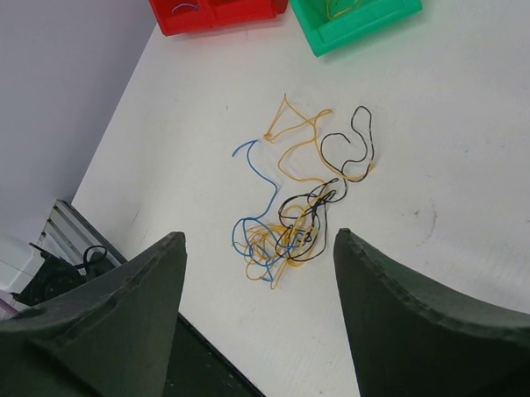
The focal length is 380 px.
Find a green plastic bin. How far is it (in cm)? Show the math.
Location: (372, 2)
Edges: (297, 17), (405, 17)
Span in the image = 405 - 297 = 108 px
Physical span: about 11.2 cm
Depth = focal length * physical span / span in the image = 380 * 11.2 / 108 = 39.4 cm
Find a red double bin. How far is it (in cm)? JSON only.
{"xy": [225, 0], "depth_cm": 56.5}
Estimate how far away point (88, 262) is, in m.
0.618
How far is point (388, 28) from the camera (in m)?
0.419
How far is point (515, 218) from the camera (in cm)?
30.3
